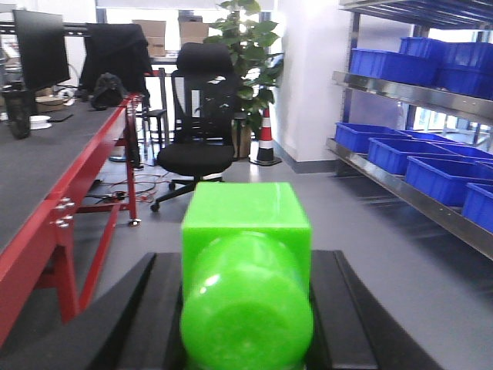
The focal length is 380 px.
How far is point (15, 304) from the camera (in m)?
0.67
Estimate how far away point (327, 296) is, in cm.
9.0
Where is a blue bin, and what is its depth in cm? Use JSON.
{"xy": [442, 179], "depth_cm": 182.3}
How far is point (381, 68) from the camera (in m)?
2.29
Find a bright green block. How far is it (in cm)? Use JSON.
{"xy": [247, 320], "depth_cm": 7.7}
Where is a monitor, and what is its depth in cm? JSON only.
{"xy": [40, 31], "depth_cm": 159.8}
